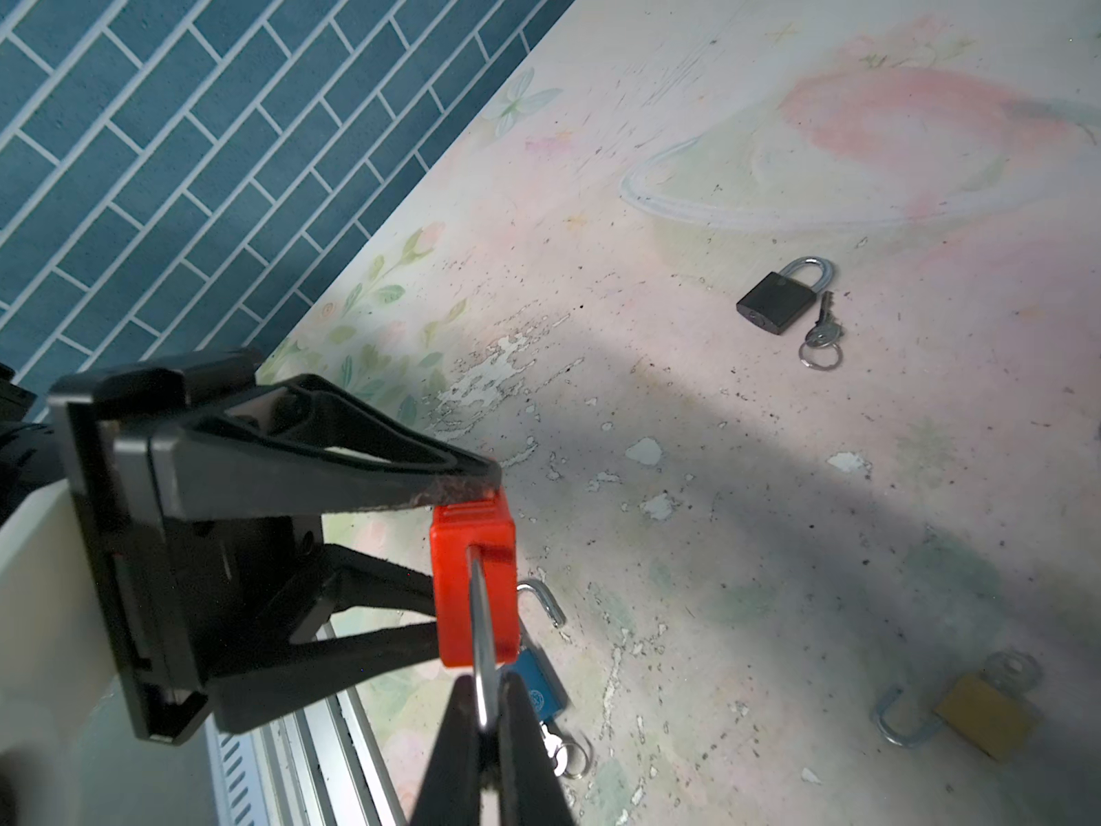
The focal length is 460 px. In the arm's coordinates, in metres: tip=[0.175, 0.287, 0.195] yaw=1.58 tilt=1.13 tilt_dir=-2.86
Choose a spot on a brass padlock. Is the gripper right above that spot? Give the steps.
Brass padlock: pixel (983, 714)
Spot straight below the gripper: (667, 737)
Offset right in the image ≈ 0.119 m
Offset up in the image ≈ 0.003 m
Image right, in the arm's axes = (cos(yaw), sin(yaw)) = (cos(1.58), sin(1.58)) = (-0.009, 1.000)
Image up, in the arm's axes = (-sin(yaw), cos(yaw)) = (-1.000, -0.009)
Move = offset right · image right + offset up · image up = 0.119 · (-0.009, 1.000) + 0.003 · (-1.000, -0.009) = (-0.004, 0.119) m
New position = tip + move = (0.175, 0.287) + (-0.004, 0.119) = (0.171, 0.406) m
Length of the move = √((-0.004)² + 0.119²) = 0.119 m
Lined up (within 0.02 m)? 0.119 ≥ 0.02, so no
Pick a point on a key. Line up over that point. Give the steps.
Key: pixel (824, 332)
Spot straight below the gripper: (667, 737)
Offset right in the image ≈ 0.131 m
Offset up in the image ≈ 0.184 m
Image right, in the arm's axes = (cos(yaw), sin(yaw)) = (cos(1.58), sin(1.58)) = (-0.009, 1.000)
Image up, in the arm's axes = (-sin(yaw), cos(yaw)) = (-1.000, -0.009)
Move = offset right · image right + offset up · image up = 0.131 · (-0.009, 1.000) + 0.184 · (-1.000, -0.009) = (-0.185, 0.129) m
New position = tip + move = (0.175, 0.287) + (-0.185, 0.129) = (-0.010, 0.416) m
Length of the move = √((-0.185)² + 0.129²) = 0.226 m
Lined up already (within 0.02 m)? 0.226 ≥ 0.02, so no
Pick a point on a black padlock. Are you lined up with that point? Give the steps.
Black padlock: pixel (777, 300)
Spot straight below the gripper: (667, 737)
Offset right in the image ≈ 0.115 m
Offset up in the image ≈ 0.209 m
Image right, in the arm's axes = (cos(yaw), sin(yaw)) = (cos(1.58), sin(1.58)) = (-0.009, 1.000)
Image up, in the arm's axes = (-sin(yaw), cos(yaw)) = (-1.000, -0.009)
Move = offset right · image right + offset up · image up = 0.115 · (-0.009, 1.000) + 0.209 · (-1.000, -0.009) = (-0.210, 0.113) m
New position = tip + move = (0.175, 0.287) + (-0.210, 0.113) = (-0.035, 0.400) m
Length of the move = √((-0.210)² + 0.113²) = 0.238 m
Lined up (within 0.02 m)? 0.238 ≥ 0.02, so no
